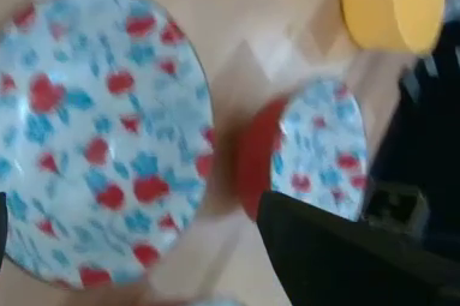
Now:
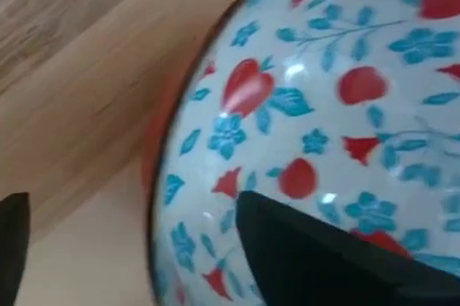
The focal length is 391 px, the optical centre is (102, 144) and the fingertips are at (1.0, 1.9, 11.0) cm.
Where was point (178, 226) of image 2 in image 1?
[12, 194]
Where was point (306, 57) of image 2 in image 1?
[81, 68]
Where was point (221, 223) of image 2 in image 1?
[46, 189]
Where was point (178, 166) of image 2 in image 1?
[5, 152]
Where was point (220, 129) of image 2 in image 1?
[32, 124]
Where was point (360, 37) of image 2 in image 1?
[107, 53]
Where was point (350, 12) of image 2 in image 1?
[93, 38]
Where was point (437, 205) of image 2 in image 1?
[176, 150]
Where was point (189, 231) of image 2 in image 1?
[21, 197]
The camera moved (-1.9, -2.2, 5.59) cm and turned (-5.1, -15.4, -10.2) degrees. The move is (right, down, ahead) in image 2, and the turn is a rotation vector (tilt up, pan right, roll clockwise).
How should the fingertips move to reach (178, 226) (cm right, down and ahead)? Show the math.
In image 1: (12, 194)
Lens distortion: small
Without the rotation = (12, 194) rotated by (5.1, 15.4, 10.2) degrees = (114, 151)
Shift in y = 151 - 226 = -75 px
Pixels from centre = 151 - 144 = 7 px
Depth = (focal length * move down - pixels from centre * move ahead) / shift = (391 * (-2.2) - 7 * 5.59) / (-75) = (-860.2 - 39.13) / (-75) = -899.33 / (-75) = 12.0 cm
Right of the camera = (x - centre x) * depth / focal length = (178 - 102) * 12.0 / 391 = 2.3 cm
Down from the camera = (y - centre y) * depth / focal length = (226 - 144) * 12.0 / 391 = 2.5 cm
Offset = (right, down, depth) - fingertips = (2.3, 2.5, 12.0) - (1.0, 1.9, 11.0) = (1.3, 0.6, 1.0) cm
Is that point where the fingertips would close? maybe
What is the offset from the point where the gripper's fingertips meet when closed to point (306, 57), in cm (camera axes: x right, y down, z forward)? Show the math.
In image 1: (81, 68)
Lens distortion: small
Without the rotation = (81, 68) rotated by (5.1, 15.4, 10.2) degrees = (206, 36)
Shift in x = 206 - 306 = -100 px
Pixels from centre = 206 - 102 = 104 px
Depth = (focal length * move right - pixels from centre * move ahead) / shift = (391 * (-1.9) - 104 * 5.59) / (-100) = (-742.9 - 581.36) / (-100) = -1324.26 / (-100) = 13.2 cm
Right of the camera = (x - centre x) * depth / focal length = (306 - 102) * 13.2 / 391 = 6.9 cm
Down from the camera = (y - centre y) * depth / focal length = (57 - 144) * 13.2 / 391 = -2.9 cm
Offset = (right, down, depth) - fingertips = (6.9, -2.9, 13.2) - (1.0, 1.9, 11.0) = (5.9, -4.8, 2.2) cm
Is that point where the fingertips would close? no
